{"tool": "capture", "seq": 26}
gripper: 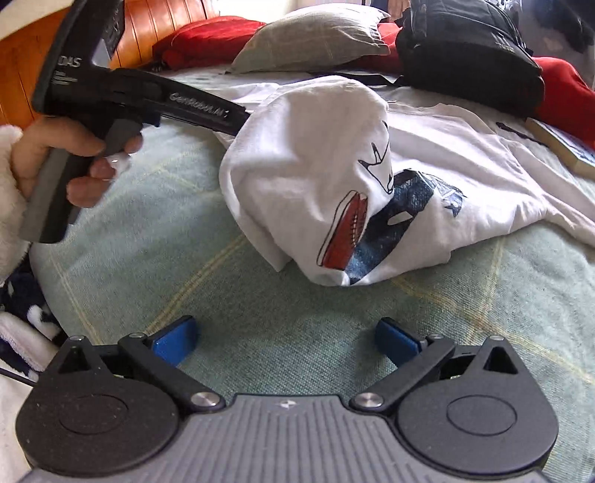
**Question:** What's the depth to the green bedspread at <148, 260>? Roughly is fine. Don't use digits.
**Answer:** Eighteen centimetres

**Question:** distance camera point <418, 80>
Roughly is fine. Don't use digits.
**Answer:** Forty-six centimetres

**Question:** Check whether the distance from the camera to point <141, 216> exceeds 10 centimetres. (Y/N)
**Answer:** Y

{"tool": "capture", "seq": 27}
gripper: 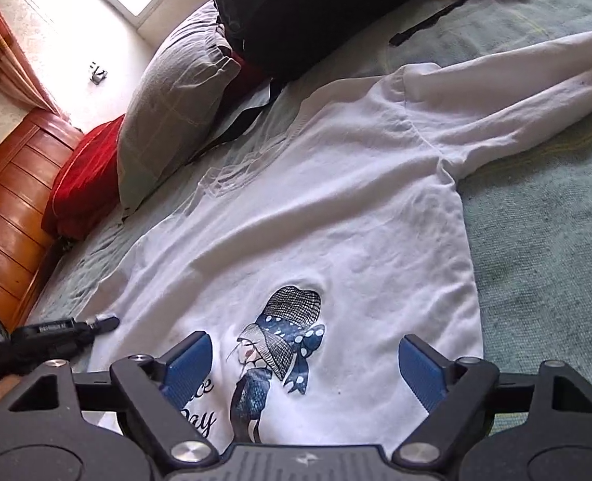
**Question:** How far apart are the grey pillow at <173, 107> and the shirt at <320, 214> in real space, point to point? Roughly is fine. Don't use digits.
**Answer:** Fifty-five centimetres

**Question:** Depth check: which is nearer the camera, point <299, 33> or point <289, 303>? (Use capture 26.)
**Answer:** Point <289, 303>

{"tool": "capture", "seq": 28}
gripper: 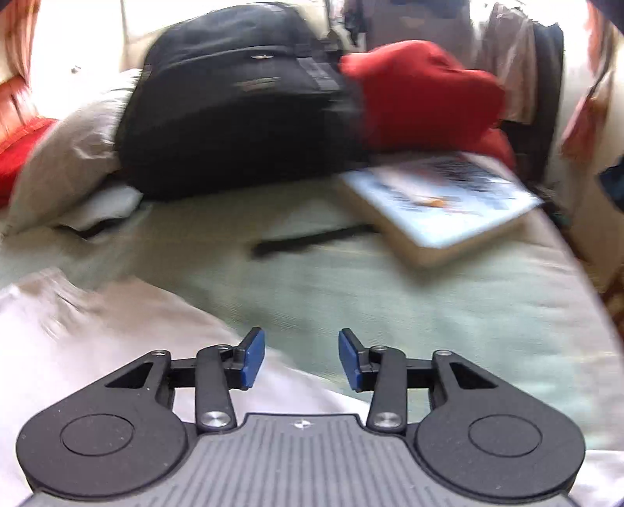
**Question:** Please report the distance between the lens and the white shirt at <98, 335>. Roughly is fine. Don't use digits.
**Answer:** Twenty-two centimetres

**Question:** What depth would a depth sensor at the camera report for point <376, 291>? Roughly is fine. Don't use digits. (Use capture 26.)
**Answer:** Fifteen centimetres

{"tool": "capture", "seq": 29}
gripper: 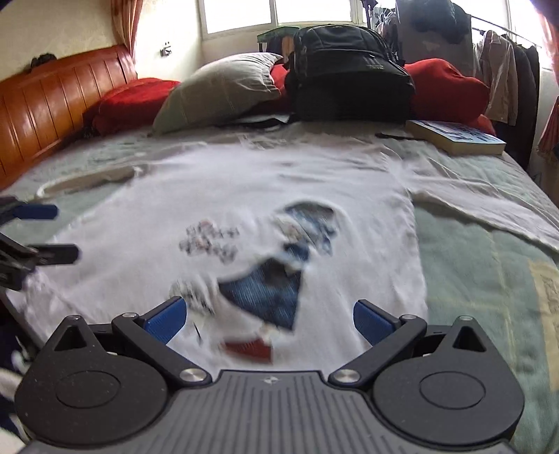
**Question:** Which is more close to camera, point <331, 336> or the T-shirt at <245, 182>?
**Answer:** Point <331, 336>

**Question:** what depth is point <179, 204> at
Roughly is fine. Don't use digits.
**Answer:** Thirty-three centimetres

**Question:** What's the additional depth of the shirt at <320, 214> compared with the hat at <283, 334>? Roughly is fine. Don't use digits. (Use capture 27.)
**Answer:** Five centimetres

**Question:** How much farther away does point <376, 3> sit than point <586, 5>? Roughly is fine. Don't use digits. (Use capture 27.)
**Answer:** Twenty-six centimetres

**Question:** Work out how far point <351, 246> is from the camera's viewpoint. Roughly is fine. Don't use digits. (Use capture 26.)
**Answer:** Thirteen centimetres

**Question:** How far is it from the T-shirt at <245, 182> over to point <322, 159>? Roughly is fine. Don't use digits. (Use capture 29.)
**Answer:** Thirteen centimetres

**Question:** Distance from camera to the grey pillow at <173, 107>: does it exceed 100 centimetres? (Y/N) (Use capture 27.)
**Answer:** N

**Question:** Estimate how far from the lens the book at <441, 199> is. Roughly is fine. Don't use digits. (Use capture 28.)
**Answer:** Thirty-three centimetres

